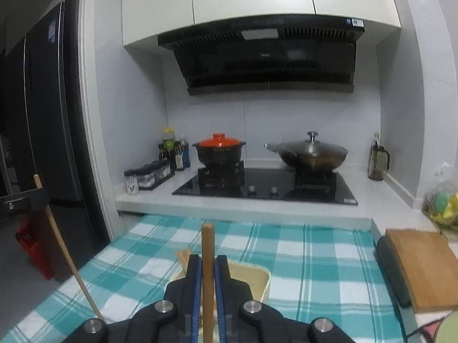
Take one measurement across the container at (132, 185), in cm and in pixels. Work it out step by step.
Physical size: about 11.3 cm
Opposite edges: (129, 169), (133, 194)
Size in the image = sqrt((133 - 129)^2 + (194 - 169)^2) = 25 px
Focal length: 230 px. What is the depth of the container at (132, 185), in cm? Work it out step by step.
Depth = focal length * physical size / size in the image = 230 * 11.3 / 25 = 104.0 cm
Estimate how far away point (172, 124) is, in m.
1.36
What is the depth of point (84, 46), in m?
0.67
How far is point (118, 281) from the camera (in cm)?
55.6
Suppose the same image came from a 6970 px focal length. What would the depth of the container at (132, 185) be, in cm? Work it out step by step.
Depth = focal length * physical size / size in the image = 6970 * 11.3 / 25 = 3150.4 cm
